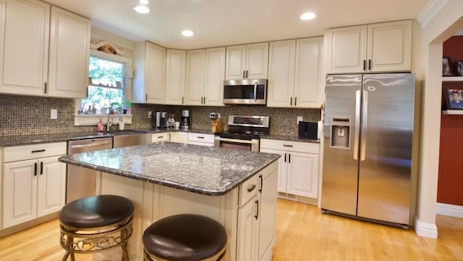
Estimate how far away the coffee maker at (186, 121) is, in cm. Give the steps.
Endpoints: (185, 109), (185, 130)
Real span ≈ 41.6 cm
Span in the image = 130 − 109 = 21 px
Focal length ≈ 250 px
Distance from the camera = focal length × real span / span in the image = 250 × 41.6 / 21 = 495.2 cm
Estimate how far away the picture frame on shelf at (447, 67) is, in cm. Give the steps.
Endpoints: (447, 57), (447, 76)
Real span ≈ 23.6 cm
Span in the image = 76 − 57 = 19 px
Distance from the camera = focal length × real span / span in the image = 250 × 23.6 / 19 = 310.5 cm
